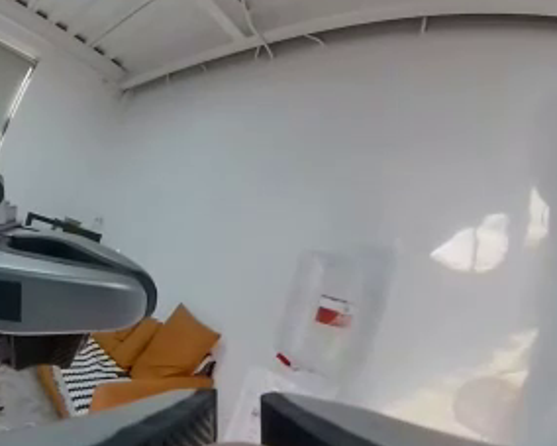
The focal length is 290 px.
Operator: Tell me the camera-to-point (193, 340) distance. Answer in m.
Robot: Approximately 1.54 meters.
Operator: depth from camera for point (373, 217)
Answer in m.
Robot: Approximately 1.39 meters.
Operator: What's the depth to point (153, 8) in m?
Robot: Approximately 2.04 meters.
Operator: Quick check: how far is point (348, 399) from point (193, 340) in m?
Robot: Approximately 0.89 meters.
